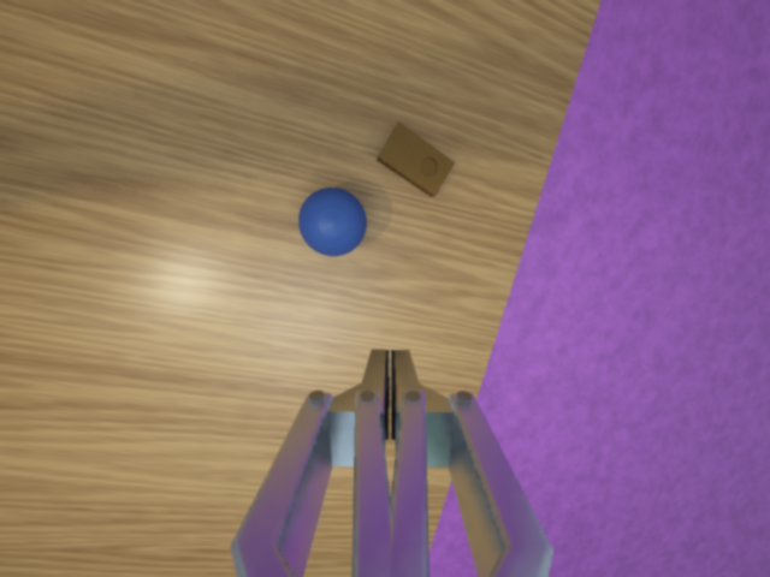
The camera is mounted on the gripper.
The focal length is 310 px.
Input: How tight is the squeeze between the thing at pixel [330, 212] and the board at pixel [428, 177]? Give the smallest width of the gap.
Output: about 5 cm
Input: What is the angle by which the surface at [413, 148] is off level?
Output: about 0 degrees
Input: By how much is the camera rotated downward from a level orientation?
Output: about 75 degrees
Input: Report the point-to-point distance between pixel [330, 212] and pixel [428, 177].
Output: about 12 cm
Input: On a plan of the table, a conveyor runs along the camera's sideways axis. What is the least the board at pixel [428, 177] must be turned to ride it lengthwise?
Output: about 31 degrees
